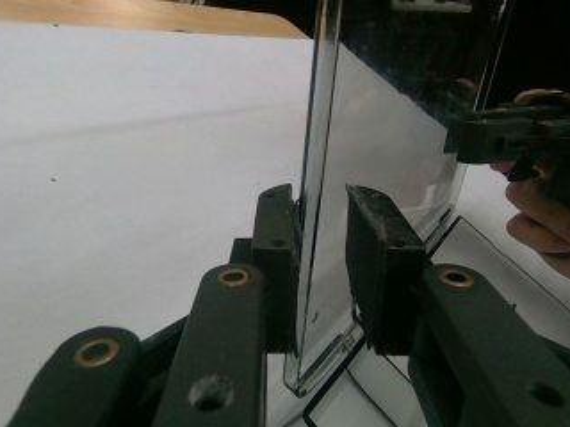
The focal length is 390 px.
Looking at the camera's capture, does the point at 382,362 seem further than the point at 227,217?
No

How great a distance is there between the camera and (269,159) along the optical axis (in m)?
0.271

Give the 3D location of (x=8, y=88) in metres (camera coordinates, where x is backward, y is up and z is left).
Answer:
(-0.203, 0.067, 0.149)

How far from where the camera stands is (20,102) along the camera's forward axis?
20.0 centimetres

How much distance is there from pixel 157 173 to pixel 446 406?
0.603 ft

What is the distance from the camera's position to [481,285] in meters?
0.070

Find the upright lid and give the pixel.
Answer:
[385, 116]

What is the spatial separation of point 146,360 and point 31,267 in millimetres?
114

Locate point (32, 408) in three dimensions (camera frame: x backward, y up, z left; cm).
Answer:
(-4.6, -2.4, 3.1)

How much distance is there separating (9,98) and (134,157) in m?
0.069

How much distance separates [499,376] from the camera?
49mm

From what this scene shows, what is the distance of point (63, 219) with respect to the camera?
0.541ft

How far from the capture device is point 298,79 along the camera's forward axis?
1.316 feet

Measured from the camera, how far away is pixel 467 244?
1.043 feet

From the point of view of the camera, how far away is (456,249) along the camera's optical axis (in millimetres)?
303

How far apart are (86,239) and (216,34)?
29.4 centimetres

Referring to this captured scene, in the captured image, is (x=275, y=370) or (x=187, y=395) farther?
(x=275, y=370)
